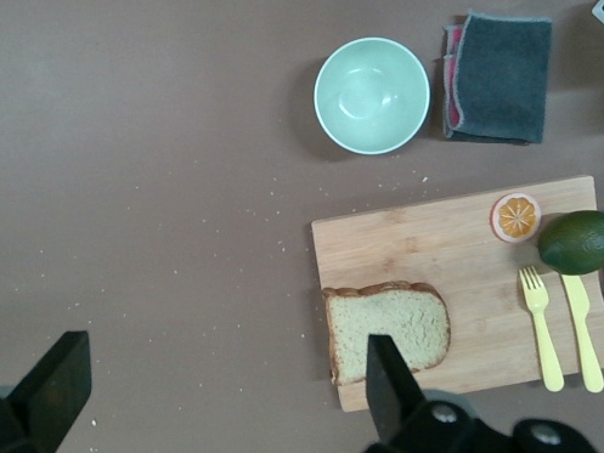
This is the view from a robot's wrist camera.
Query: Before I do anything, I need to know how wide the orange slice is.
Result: 5.6 centimetres
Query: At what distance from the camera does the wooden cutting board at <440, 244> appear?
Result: 54.6 centimetres
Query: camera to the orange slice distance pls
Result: 53.7 centimetres
